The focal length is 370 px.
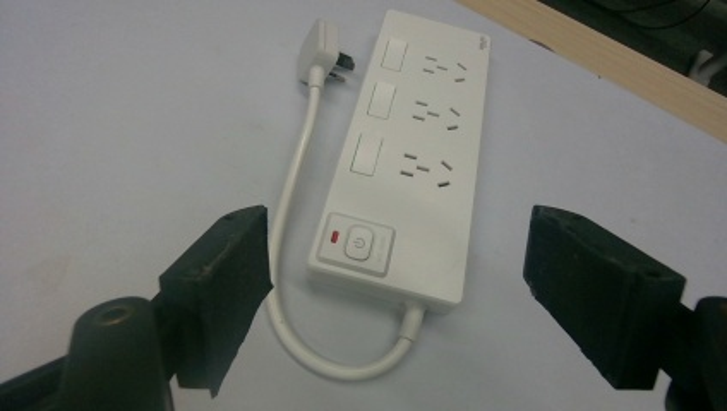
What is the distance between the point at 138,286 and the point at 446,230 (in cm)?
17.3

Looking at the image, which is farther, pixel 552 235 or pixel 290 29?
pixel 290 29

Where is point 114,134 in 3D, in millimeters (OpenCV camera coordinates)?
(-161, -46, 239)

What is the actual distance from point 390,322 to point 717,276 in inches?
8.94

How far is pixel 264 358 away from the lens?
19.5 cm

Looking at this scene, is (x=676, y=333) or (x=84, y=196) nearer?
(x=676, y=333)

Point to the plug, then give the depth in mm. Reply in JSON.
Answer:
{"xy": [323, 53], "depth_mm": 248}

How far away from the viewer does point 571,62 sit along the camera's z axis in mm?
315

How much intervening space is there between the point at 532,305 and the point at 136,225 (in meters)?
0.24

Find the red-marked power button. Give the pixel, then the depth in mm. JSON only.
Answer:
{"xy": [357, 242], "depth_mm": 200}

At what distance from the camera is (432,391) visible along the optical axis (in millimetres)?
198

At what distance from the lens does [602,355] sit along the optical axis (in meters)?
0.07

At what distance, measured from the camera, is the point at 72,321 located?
19.1cm

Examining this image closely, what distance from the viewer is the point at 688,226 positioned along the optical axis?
0.26 meters

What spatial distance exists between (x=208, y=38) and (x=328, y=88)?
0.10 m

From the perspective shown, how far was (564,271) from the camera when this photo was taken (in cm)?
8.3

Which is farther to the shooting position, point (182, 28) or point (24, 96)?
point (182, 28)

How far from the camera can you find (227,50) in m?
0.28

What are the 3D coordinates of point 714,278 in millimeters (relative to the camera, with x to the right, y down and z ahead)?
(235, 49, 248)
